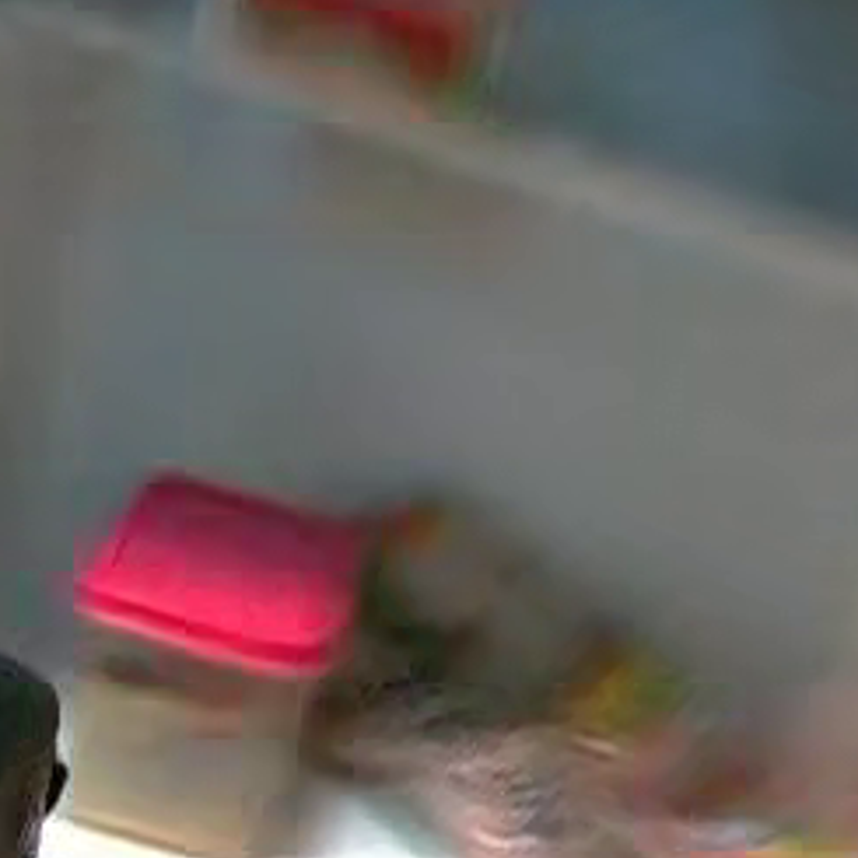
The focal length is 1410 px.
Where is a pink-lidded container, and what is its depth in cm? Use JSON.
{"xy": [218, 593], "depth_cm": 34.9}
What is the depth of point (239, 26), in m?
0.314
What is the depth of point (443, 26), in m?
0.318
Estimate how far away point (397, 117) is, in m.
0.328
